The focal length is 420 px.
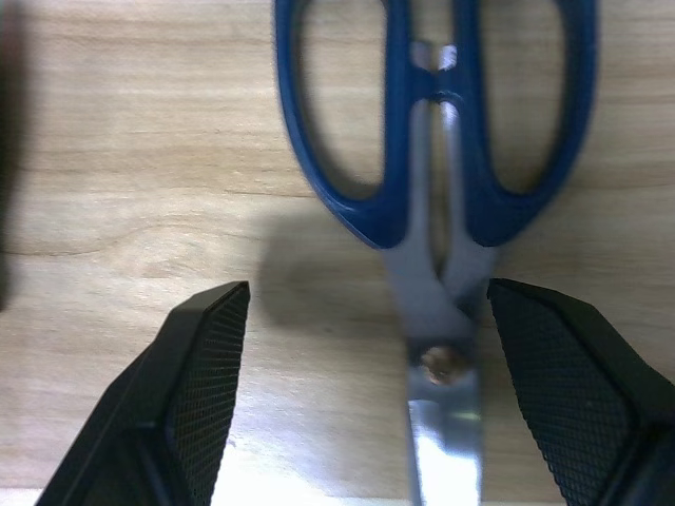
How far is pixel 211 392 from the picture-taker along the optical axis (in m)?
0.075

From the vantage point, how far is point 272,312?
0.109 metres

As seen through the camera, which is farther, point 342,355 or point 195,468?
point 342,355

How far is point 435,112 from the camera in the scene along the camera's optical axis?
0.104m

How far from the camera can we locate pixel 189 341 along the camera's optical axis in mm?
70

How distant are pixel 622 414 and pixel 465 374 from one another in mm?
40

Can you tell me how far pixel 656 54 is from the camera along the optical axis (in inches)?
4.08

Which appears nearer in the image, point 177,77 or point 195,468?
point 195,468

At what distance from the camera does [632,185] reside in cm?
10.3

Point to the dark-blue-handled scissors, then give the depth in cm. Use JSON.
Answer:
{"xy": [444, 210], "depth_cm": 10.3}

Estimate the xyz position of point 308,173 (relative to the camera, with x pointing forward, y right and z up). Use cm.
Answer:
(10.3, -0.7, 2.0)

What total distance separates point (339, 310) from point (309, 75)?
63 millimetres

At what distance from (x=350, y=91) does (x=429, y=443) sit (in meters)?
0.091

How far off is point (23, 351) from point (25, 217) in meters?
0.037

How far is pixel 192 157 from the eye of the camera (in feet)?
0.373

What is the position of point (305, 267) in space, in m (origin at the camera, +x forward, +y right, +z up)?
(0.109, -0.008, -0.003)

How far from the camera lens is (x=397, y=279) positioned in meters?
0.102
